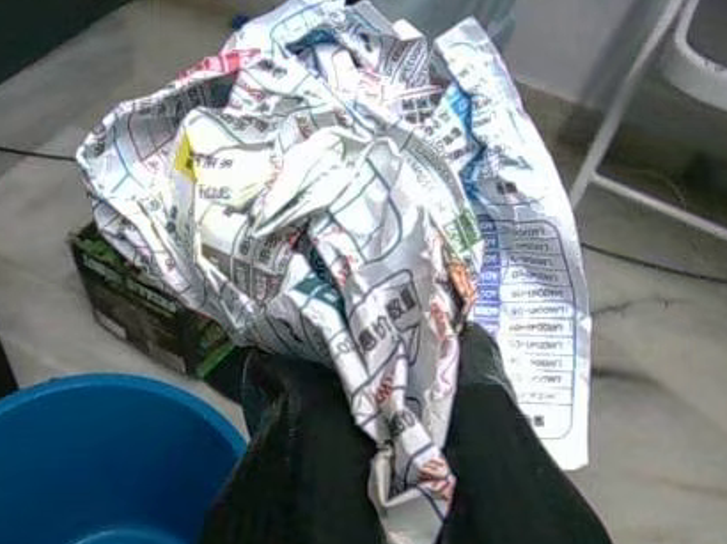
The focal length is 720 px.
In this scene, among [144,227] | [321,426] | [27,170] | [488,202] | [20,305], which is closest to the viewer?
[321,426]

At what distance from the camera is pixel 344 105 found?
9.9 centimetres

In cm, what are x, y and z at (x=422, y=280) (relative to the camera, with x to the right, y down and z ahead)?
(0.6, 0.1, 7.2)

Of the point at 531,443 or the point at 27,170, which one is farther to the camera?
the point at 27,170

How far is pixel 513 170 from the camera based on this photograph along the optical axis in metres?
0.11

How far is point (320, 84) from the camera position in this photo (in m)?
0.10

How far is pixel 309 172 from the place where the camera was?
82 millimetres

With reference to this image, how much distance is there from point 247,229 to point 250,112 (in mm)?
20

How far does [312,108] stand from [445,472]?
0.05 metres

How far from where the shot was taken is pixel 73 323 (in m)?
0.90

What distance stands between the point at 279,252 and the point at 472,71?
55mm

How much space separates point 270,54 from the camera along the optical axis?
3.90 inches

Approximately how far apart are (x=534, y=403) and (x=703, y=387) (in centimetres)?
98.6

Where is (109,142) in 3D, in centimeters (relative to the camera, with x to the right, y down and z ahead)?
(-3.4, -1.7, 9.3)

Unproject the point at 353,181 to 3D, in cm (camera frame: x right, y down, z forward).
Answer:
(-0.1, -1.0, 8.1)

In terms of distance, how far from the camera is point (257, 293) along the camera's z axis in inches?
3.13

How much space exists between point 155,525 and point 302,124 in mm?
727

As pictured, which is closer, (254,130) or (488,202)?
(254,130)

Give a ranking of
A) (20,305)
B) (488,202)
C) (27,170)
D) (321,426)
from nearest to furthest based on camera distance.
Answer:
1. (321,426)
2. (488,202)
3. (20,305)
4. (27,170)

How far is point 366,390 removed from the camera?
0.214 ft

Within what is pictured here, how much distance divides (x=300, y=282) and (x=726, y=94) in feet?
2.79

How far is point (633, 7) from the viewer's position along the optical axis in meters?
1.19

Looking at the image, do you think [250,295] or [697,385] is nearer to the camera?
[250,295]
